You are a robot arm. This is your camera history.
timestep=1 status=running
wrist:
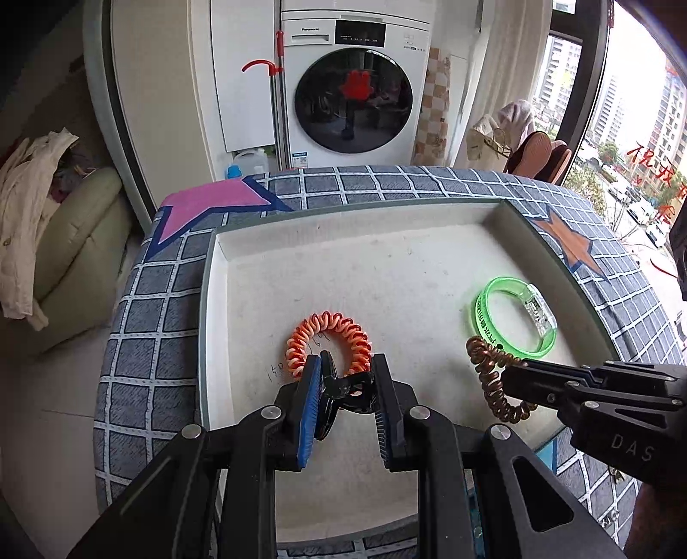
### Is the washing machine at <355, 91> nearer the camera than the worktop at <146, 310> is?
no

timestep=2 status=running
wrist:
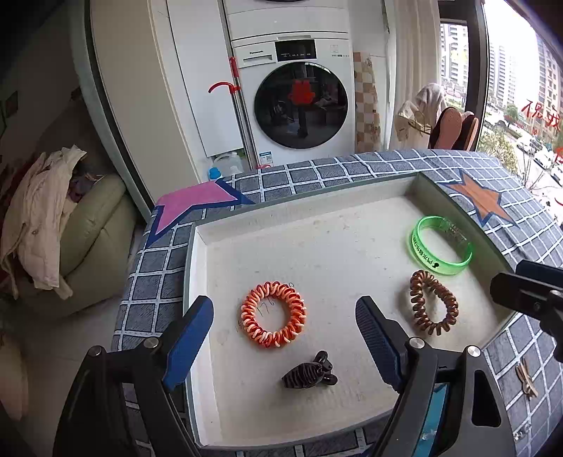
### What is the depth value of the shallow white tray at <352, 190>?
about 9.3in

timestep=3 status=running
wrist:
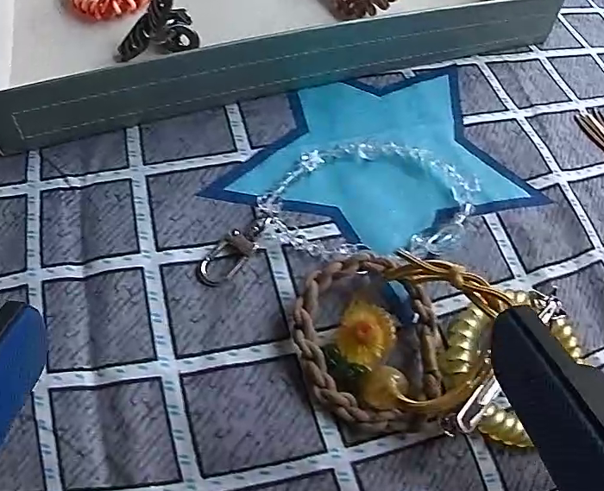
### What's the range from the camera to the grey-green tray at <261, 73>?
about 8.2in

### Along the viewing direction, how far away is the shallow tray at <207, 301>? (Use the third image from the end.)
about 5.9in

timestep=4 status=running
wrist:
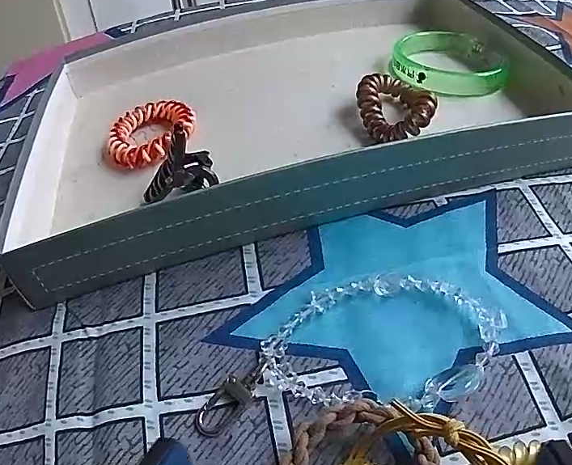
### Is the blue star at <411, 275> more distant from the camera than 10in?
no

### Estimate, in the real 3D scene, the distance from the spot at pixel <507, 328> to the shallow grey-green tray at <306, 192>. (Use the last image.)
about 3.6in

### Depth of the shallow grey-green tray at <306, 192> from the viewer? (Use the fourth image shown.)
about 7.7in

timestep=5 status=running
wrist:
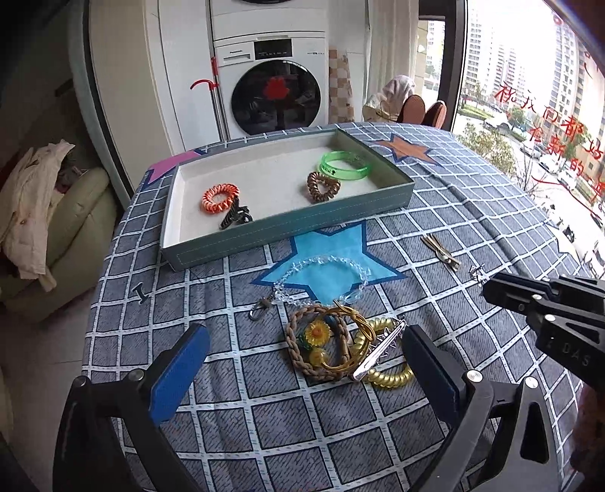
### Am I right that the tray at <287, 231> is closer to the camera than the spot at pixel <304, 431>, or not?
no

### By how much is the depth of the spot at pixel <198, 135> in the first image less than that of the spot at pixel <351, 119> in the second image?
17.2in

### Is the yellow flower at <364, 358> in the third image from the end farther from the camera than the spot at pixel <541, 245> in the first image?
no

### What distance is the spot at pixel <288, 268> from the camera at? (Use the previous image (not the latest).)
about 7.8in

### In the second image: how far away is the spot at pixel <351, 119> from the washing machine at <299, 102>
about 12.7in

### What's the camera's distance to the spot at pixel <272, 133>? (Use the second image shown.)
about 40.9in

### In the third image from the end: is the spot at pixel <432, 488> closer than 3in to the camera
no

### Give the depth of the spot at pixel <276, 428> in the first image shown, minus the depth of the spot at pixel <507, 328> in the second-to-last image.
-3.6in

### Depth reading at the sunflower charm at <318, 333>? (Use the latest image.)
about 6.5in

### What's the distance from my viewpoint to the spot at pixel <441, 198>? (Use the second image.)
about 8.2in

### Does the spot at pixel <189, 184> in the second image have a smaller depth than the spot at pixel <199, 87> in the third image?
no

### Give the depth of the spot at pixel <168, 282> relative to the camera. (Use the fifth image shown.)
about 8.2in

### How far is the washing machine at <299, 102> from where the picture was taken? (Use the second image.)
about 36.8in

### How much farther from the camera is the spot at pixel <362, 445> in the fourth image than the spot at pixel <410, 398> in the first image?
1.8in

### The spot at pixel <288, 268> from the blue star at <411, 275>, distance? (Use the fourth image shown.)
about 1.9in

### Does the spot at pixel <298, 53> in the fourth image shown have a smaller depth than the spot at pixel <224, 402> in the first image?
no

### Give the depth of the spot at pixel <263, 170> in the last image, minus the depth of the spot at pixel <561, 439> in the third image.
10.1in

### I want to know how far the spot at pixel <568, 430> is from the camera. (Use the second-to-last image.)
about 5.2in

